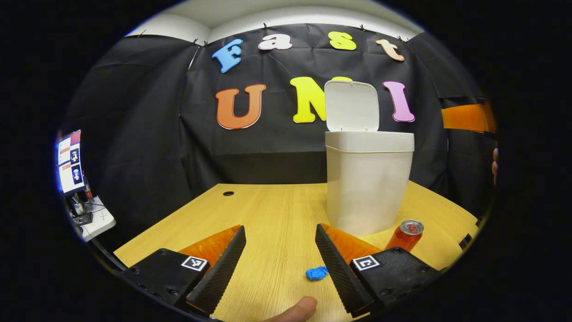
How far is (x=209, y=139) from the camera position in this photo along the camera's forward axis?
0.748 m

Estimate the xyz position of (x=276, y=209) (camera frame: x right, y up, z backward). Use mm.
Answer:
(-28, -170, -439)

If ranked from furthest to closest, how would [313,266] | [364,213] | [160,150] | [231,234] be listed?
[160,150] > [364,213] > [313,266] > [231,234]

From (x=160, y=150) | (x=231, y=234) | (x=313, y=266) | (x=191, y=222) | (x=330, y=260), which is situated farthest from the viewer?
(x=160, y=150)

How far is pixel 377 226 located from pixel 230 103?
875mm

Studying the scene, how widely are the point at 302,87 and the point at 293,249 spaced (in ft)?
2.604

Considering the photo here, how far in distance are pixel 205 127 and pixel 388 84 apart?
3.775 feet

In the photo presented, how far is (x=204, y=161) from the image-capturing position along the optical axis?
0.775 meters

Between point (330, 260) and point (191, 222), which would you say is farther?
point (191, 222)

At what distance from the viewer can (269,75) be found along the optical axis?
27.86 inches

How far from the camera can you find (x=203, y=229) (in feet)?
1.015

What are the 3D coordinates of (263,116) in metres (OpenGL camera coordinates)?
(-0.112, 0.260, -0.729)

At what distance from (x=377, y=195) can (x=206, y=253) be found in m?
0.301

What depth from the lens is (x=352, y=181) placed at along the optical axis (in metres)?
0.255

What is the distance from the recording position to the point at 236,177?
0.778m

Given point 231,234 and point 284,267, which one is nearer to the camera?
point 231,234

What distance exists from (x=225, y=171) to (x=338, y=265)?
0.795 metres

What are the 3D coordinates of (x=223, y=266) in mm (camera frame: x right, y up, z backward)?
(-41, -78, -67)

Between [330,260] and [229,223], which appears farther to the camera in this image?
[229,223]

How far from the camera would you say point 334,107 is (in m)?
0.399

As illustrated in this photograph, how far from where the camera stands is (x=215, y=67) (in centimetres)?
69.8

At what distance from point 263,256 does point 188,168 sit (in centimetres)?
78.8

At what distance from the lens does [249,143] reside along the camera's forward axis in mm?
746
